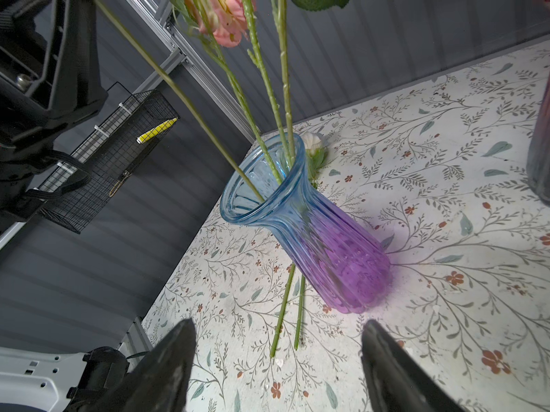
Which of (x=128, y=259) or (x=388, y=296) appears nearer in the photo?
(x=388, y=296)

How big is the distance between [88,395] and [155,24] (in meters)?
0.884

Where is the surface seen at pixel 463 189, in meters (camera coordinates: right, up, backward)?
(0.254, 0.021, -0.307)

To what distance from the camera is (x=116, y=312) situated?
0.697 m

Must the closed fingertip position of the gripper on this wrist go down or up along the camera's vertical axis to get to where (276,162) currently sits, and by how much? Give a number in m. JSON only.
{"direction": "up", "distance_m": 0.092}

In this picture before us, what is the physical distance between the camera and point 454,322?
0.241 meters

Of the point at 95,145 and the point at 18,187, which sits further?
the point at 95,145

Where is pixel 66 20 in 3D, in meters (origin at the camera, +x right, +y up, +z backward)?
(-0.122, 0.102, -0.134)

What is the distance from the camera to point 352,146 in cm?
50.9

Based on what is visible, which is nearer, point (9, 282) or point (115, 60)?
point (9, 282)

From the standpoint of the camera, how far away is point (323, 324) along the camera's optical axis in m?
0.331

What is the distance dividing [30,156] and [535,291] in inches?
17.36

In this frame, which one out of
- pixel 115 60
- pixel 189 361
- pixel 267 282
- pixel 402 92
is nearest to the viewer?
pixel 189 361

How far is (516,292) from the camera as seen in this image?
0.224m

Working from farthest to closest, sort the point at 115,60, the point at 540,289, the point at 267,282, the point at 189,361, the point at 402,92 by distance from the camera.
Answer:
the point at 115,60, the point at 402,92, the point at 267,282, the point at 540,289, the point at 189,361

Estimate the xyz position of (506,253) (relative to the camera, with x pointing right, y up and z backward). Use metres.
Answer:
(0.246, -0.047, -0.243)

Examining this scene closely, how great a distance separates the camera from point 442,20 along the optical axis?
1.382ft

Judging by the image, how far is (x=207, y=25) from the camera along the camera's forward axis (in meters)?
0.210

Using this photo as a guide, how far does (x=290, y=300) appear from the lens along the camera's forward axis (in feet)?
1.277

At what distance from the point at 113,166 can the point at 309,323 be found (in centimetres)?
65.9

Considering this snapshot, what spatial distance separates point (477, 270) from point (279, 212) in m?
0.235

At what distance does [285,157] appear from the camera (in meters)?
0.234

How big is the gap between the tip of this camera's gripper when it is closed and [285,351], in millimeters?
293

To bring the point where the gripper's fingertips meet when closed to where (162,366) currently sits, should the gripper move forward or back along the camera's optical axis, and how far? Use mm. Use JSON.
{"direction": "back", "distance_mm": 25}

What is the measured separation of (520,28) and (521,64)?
91mm

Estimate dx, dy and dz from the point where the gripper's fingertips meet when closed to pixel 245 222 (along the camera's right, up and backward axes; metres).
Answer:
(-0.024, 0.036, -0.095)

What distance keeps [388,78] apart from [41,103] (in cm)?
63.0
